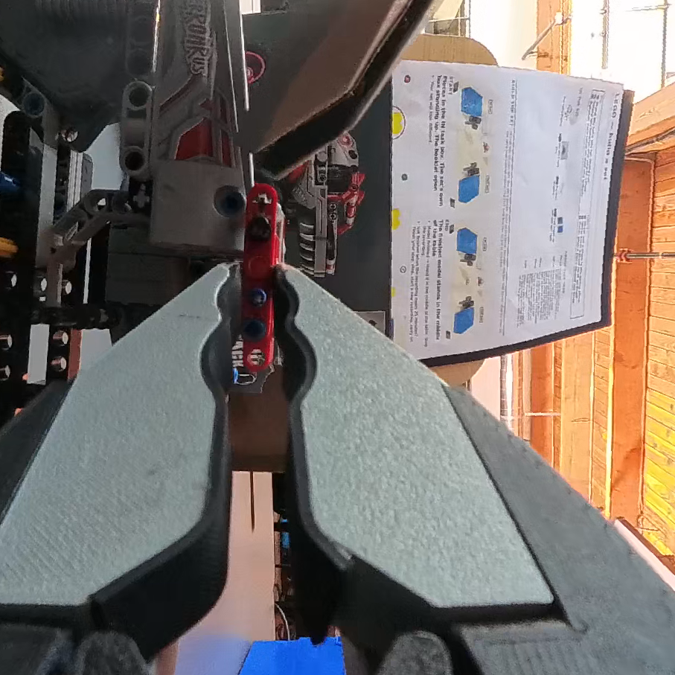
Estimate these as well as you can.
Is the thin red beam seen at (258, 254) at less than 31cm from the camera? Yep.
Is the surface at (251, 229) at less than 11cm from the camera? Nope.
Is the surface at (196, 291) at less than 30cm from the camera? Yep.
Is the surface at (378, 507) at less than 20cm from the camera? Yep.
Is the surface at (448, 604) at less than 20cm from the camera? Yep.
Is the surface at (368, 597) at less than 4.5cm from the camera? Nope.
